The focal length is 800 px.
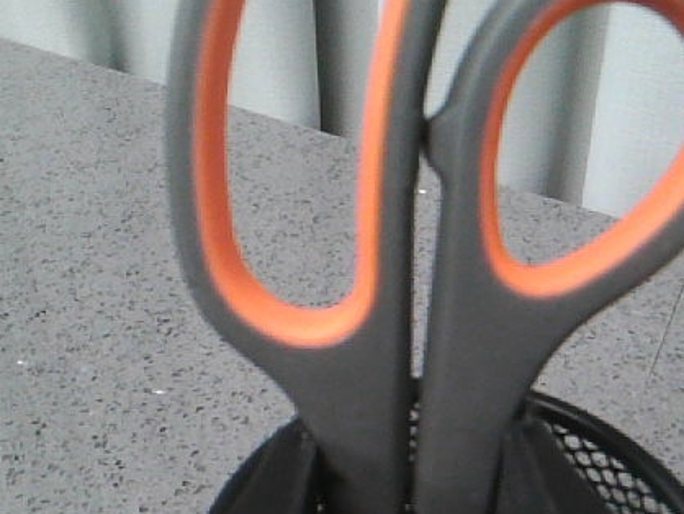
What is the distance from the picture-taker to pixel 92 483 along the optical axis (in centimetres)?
26.0

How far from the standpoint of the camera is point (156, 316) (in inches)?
12.82

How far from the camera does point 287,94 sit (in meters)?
0.466

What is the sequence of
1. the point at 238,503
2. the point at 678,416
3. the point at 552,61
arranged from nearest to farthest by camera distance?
the point at 238,503 → the point at 678,416 → the point at 552,61

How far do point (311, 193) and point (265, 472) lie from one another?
12.20 inches

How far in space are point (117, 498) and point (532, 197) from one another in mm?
248

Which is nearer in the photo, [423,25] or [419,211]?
[423,25]

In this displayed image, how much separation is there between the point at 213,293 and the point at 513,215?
0.313 meters

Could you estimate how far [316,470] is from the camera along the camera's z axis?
0.328ft

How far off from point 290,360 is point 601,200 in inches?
13.29

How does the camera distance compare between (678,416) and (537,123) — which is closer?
(678,416)

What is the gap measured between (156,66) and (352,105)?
5.72 inches

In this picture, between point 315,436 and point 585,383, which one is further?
point 585,383

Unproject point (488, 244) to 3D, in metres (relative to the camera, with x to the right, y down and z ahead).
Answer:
(0.017, -0.001, 0.092)

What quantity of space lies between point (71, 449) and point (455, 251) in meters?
0.214

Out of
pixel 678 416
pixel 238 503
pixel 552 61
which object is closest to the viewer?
pixel 238 503

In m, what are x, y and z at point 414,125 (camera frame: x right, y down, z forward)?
(0.009, -0.016, 0.094)

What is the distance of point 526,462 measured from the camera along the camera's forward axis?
96mm

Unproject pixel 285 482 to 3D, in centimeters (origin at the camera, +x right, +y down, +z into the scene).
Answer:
(-0.7, 2.7, 9.5)

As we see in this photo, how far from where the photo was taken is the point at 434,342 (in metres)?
0.098

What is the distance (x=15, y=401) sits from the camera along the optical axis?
11.36 inches

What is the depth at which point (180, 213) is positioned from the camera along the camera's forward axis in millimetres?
97

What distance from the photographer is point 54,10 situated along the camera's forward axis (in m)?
0.524
